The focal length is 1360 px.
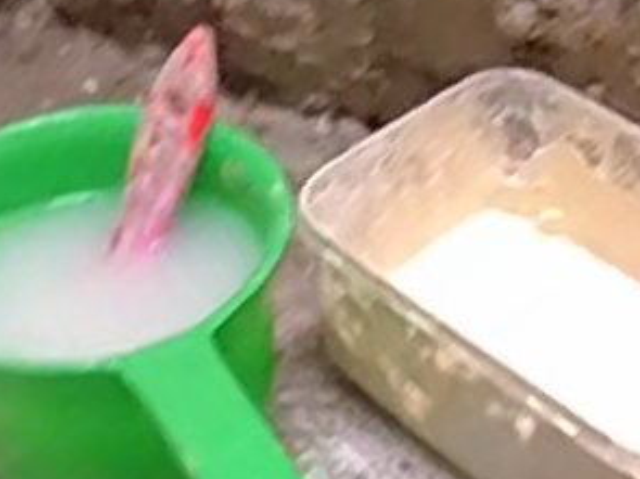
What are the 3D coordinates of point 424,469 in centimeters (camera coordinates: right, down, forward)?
(4.0, 8.8, 51.8)

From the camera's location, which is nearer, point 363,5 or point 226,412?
point 226,412

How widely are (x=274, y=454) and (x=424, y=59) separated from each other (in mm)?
267

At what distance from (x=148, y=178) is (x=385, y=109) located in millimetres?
171

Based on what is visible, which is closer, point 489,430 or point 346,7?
point 489,430

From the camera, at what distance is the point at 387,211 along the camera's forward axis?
1.824 ft

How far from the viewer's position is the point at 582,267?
22.75 inches

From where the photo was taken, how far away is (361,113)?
25.25 inches

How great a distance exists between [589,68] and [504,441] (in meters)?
0.162

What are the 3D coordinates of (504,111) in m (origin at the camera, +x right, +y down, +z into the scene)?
(0.077, -0.054, 0.568)

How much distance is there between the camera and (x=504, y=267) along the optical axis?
0.585m

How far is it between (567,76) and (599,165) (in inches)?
1.52

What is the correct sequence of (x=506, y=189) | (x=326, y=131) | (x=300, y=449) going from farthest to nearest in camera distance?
(x=326, y=131) > (x=506, y=189) > (x=300, y=449)

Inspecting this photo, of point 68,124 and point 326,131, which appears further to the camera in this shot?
point 326,131

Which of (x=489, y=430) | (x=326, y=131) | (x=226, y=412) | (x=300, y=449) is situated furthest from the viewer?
(x=326, y=131)

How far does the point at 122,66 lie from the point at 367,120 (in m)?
0.157

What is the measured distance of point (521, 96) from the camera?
56.0cm

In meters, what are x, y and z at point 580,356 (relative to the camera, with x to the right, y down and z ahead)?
(0.108, 0.049, 0.558)

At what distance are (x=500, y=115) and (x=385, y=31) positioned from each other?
0.226 feet

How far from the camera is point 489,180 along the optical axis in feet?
1.928

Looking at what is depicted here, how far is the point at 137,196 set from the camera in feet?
1.635

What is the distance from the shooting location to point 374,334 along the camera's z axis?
1.659 feet

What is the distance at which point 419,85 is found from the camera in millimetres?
622
